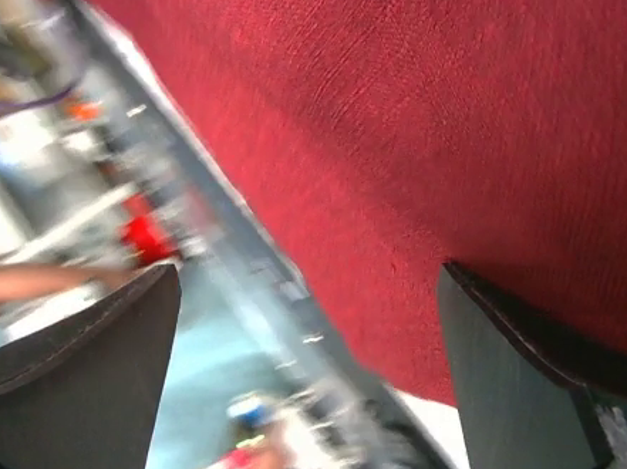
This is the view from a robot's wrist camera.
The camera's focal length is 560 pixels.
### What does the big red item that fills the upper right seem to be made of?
It seems to be made of woven or knitted fabric.

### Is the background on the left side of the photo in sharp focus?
No, the background on the left is blurry.

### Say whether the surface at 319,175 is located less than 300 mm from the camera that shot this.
yes

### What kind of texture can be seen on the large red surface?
Fine ribbed lines

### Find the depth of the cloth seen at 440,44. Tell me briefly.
The camera sees the cloth seen at 440,44 at a depth of 98 mm.

